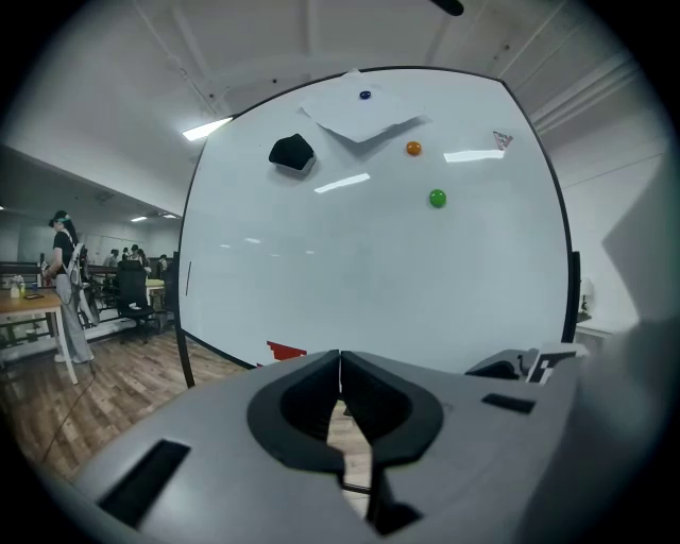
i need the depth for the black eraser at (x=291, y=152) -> Estimated at 29.5cm.
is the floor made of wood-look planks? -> yes, it is
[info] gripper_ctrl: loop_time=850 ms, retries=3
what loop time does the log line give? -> the loop time is 850 ms.
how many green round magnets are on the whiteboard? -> there is one green round magnet on the board.
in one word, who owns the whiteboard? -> unknown
